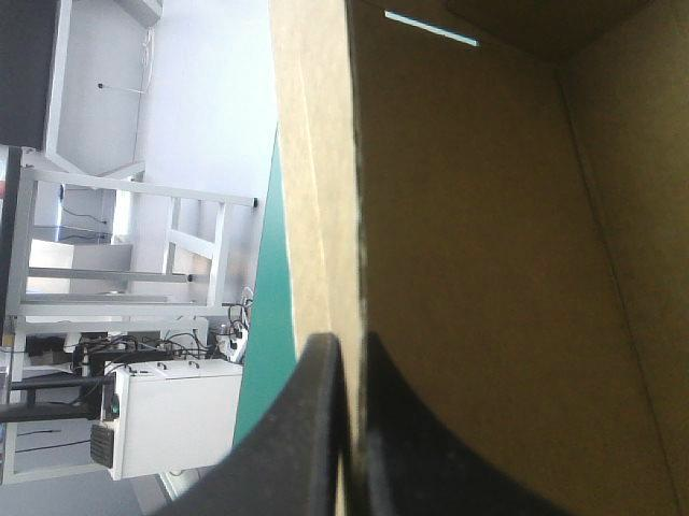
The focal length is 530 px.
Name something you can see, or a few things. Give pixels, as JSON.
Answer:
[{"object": "box", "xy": [484, 270]}]

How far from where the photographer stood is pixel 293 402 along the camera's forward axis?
8.7 centimetres

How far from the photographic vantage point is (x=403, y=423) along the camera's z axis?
3.14 inches

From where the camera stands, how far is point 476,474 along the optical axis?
0.217ft

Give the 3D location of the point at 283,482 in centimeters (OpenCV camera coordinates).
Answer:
(-0.7, 3.0, 6.5)

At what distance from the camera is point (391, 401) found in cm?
8.6

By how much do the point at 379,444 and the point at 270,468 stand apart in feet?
0.051

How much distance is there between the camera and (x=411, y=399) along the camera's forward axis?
8.7 centimetres

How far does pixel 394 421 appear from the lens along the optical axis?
80mm

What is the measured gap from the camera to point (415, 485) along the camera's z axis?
0.209 ft

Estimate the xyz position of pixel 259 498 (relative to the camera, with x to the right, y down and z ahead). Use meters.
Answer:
(-0.009, 0.031, 0.062)

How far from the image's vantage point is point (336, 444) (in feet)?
0.297

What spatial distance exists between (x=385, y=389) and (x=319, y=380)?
12 millimetres
